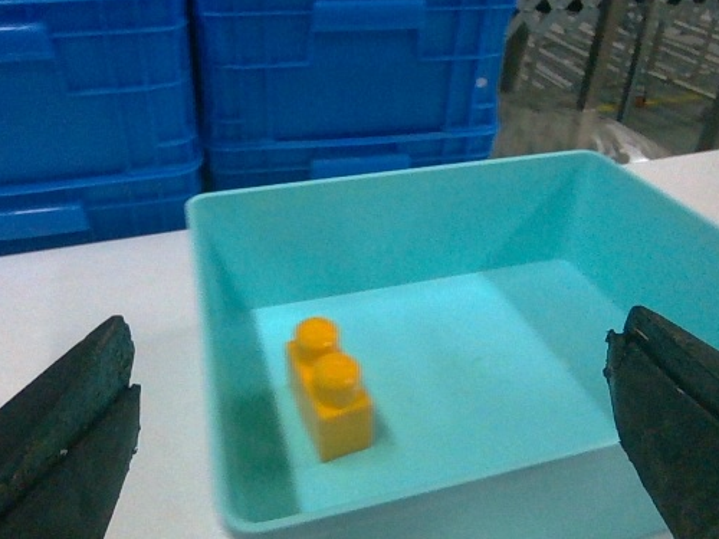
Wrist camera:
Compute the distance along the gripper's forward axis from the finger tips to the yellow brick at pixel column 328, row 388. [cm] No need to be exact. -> The along-axis distance from the fingertips to the yellow brick at pixel column 328, row 388 works out to 14 cm.
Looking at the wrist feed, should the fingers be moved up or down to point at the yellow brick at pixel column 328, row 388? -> As shown by the wrist cam, the gripper reaches the yellow brick at pixel column 328, row 388 in aim by moving down.
